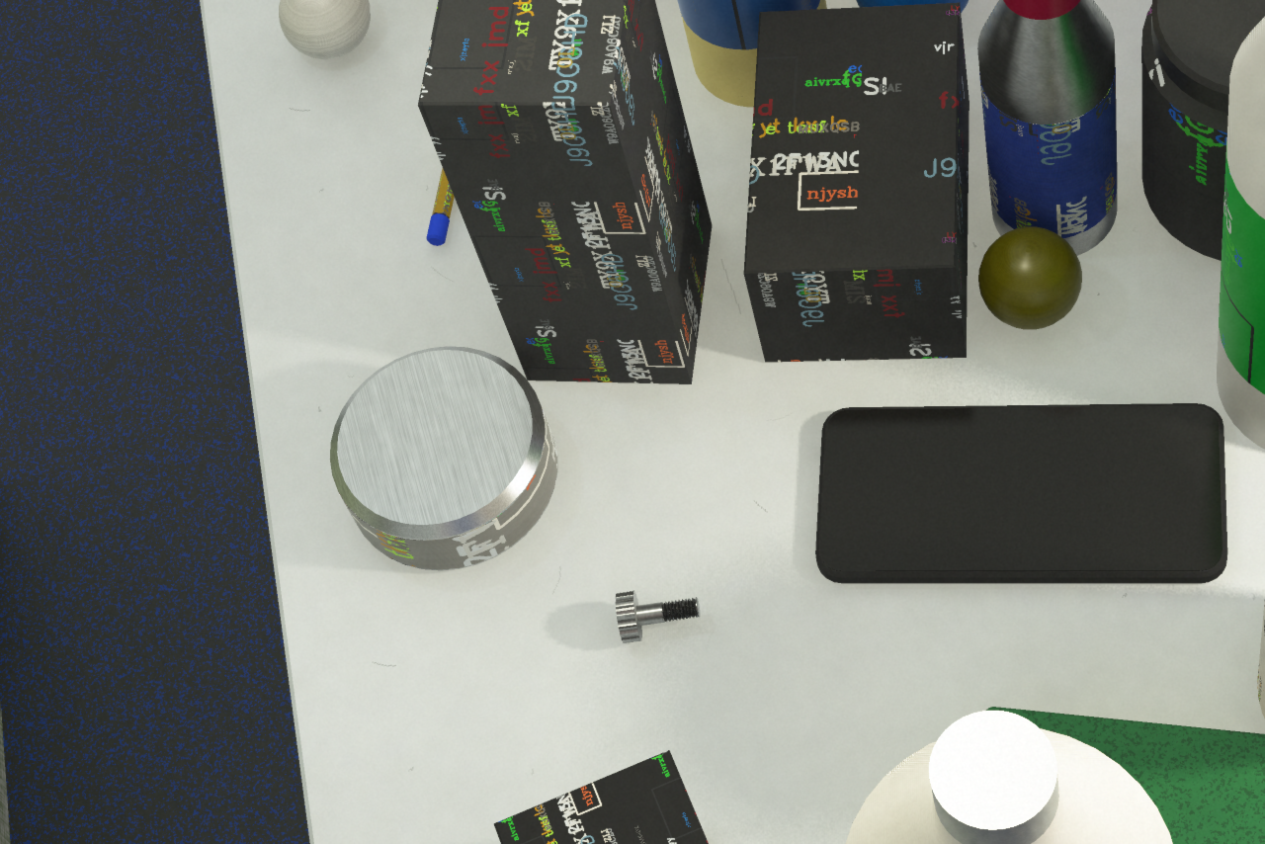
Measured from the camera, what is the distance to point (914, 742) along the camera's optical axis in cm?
96.4

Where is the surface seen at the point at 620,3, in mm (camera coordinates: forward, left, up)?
(912, 4, 144)

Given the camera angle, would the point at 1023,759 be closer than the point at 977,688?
Yes

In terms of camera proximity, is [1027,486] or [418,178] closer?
[1027,486]

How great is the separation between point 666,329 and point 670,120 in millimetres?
81

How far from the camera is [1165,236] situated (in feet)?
3.448

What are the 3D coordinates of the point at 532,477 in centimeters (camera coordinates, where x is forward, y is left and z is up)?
(101.0, 3.8, -2.1)

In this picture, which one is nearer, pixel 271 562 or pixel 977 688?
pixel 977 688

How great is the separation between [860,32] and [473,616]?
0.274m

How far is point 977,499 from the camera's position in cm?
99.9

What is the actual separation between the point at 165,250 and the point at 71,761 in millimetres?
405

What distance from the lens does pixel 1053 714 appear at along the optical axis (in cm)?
92.3

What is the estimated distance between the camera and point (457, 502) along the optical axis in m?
1.005

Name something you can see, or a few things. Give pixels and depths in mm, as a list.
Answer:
- ball (1030,278): 1009 mm
- box (573,182): 936 mm

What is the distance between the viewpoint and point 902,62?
40.57 inches

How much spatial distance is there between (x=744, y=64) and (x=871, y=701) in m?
0.278

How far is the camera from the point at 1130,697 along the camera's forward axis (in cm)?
95.9

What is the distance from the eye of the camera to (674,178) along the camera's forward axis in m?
1.007
